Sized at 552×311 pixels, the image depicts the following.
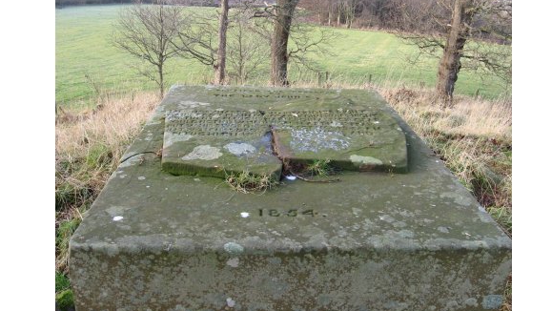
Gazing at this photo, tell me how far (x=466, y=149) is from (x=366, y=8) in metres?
16.3

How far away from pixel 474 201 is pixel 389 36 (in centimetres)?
2416

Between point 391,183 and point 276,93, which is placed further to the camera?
point 276,93

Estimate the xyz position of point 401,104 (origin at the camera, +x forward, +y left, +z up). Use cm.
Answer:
(660, -183, 74)

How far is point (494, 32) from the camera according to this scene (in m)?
8.29

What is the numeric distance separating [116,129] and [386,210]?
349 centimetres

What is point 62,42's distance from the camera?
2038 cm

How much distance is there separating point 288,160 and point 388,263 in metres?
0.80

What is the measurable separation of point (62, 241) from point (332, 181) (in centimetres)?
203

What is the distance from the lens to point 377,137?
8.48ft

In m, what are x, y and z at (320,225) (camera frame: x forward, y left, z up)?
(1.84, -0.18, -0.28)

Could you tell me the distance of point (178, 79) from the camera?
11.8m

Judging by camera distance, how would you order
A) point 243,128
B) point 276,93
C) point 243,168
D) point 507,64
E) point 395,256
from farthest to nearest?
point 507,64 → point 276,93 → point 243,128 → point 243,168 → point 395,256

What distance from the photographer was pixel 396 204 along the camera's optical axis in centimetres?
202

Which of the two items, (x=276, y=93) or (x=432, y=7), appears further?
(x=432, y=7)

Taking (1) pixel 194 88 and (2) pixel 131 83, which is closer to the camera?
(1) pixel 194 88

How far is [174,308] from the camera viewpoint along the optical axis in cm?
176

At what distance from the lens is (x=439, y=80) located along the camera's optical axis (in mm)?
9052

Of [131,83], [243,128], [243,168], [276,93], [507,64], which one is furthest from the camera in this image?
[131,83]

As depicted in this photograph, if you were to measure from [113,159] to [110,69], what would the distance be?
13108 millimetres

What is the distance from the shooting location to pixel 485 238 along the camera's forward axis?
1.77 metres

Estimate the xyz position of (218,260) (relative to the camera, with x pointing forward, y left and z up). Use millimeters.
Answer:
(1697, 214, -393)

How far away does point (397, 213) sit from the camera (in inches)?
76.7
